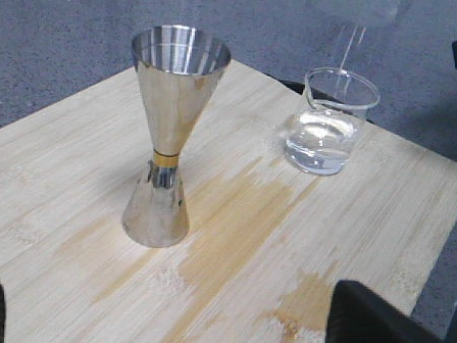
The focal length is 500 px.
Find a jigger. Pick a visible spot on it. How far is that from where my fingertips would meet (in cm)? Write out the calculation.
Where the fingertips would meet: pixel (169, 311), depth: about 11.6 cm
Jigger: pixel (181, 60), depth: about 24.6 cm
Forward = object depth - fingertip depth = 24.6 - 11.6 = 13.0 cm
Right of the fingertips: about 0.5 cm
Down from the fingertips: about -8.6 cm
Distance = sqrt(forward^2 + right^2 + down^2) = sqrt(13.0^2 + 0.5^2 + (-8.6)^2) = 15.6 cm
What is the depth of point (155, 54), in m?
0.243
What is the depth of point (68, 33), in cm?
51.5
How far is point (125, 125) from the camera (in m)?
0.377
